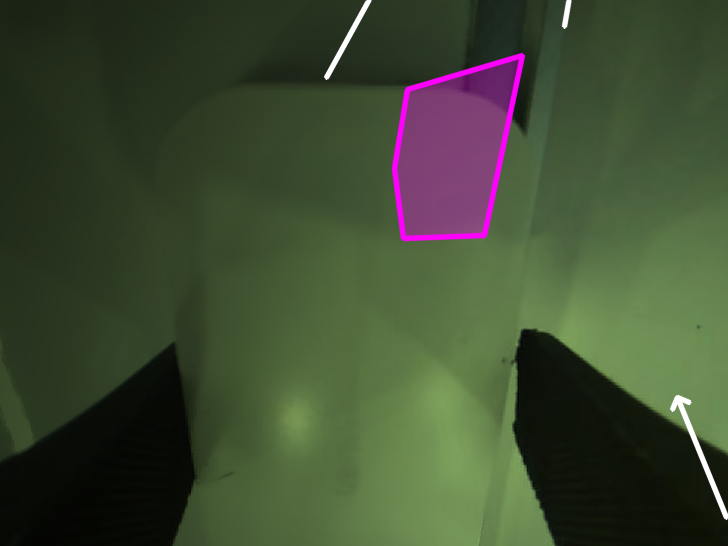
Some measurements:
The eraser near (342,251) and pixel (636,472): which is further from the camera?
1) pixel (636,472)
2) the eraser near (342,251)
2) the eraser near (342,251)

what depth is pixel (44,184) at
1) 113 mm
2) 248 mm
1) 113 mm

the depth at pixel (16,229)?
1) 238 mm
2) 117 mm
2) 117 mm

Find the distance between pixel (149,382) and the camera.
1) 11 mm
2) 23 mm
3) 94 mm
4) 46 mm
3) 94 mm

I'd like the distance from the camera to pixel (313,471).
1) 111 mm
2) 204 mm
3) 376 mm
1) 111 mm

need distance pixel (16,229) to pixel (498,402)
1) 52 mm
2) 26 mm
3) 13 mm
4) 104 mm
4) 104 mm

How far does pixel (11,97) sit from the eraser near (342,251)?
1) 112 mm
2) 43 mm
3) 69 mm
3) 69 mm

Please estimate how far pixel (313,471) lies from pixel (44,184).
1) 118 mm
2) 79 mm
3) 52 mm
2) 79 mm

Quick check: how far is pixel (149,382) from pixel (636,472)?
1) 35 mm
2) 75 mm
2) 75 mm

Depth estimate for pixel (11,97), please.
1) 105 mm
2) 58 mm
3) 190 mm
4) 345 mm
1) 105 mm

